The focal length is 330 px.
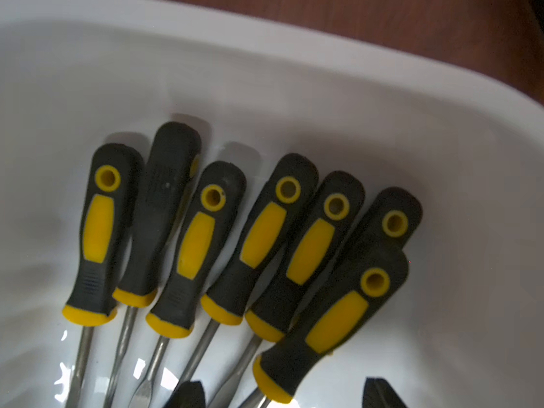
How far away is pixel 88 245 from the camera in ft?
0.384

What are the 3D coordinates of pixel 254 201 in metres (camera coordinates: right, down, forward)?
(-0.006, -0.001, 0.124)

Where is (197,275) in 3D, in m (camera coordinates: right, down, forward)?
(-0.026, 0.024, 0.117)

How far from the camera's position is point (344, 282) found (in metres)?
0.100

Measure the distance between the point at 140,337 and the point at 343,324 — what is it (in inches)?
3.17

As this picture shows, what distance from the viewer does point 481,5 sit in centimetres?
11.9

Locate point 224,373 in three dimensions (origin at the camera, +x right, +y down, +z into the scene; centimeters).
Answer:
(-1.8, 6.3, 12.9)

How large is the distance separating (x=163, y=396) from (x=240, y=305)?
0.166 feet

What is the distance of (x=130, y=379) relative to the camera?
0.427 ft

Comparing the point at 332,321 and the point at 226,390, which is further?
the point at 226,390

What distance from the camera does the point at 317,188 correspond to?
114 mm

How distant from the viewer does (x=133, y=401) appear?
0.131 metres

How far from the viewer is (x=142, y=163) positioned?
0.407ft

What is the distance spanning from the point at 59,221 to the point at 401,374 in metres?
0.141

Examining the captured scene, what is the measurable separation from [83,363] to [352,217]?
11.6cm

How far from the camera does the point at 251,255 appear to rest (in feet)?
0.378

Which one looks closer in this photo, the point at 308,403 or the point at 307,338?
the point at 307,338

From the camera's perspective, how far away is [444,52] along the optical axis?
12.0cm

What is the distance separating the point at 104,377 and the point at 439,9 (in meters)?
0.183
